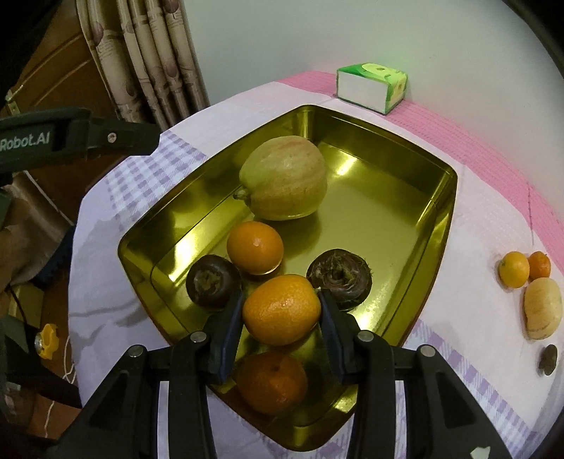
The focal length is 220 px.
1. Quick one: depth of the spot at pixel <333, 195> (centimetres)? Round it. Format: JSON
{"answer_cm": 19}
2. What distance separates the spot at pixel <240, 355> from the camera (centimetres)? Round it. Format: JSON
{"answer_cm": 13}
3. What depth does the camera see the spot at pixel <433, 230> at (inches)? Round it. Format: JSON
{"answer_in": 6}
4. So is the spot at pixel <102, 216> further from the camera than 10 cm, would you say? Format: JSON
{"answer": true}
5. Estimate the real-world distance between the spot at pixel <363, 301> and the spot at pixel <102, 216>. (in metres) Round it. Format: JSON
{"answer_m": 0.30}
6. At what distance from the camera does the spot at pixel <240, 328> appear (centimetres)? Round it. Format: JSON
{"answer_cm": 10}
